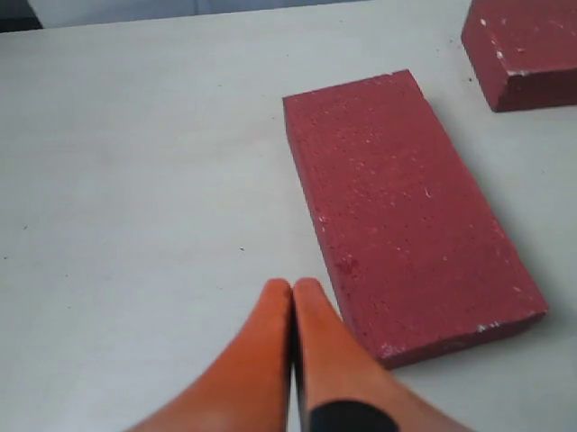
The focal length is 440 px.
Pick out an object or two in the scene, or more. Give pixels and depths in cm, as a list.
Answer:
- lone brick (405, 207): 32.5 cm

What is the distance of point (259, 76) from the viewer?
493mm

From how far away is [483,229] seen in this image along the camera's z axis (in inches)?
12.22

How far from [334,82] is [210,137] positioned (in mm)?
146

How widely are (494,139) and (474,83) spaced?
7.7 centimetres

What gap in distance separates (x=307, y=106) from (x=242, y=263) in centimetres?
14.7

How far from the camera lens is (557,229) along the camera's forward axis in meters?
0.361

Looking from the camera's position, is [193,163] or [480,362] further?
[193,163]

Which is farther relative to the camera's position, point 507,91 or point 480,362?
point 507,91

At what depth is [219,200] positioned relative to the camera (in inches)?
15.90

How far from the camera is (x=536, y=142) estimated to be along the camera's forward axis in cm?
41.0

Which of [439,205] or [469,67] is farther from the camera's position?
[469,67]

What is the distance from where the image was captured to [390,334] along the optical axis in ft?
0.902

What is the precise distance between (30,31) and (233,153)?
354 mm

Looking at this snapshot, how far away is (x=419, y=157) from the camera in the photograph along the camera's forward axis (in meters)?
0.354

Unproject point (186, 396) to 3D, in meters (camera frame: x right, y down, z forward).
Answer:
(-0.015, 0.030, 0.067)

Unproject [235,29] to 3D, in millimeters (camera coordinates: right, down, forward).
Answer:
(-62, -204, 543)

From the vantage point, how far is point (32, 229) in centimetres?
40.3
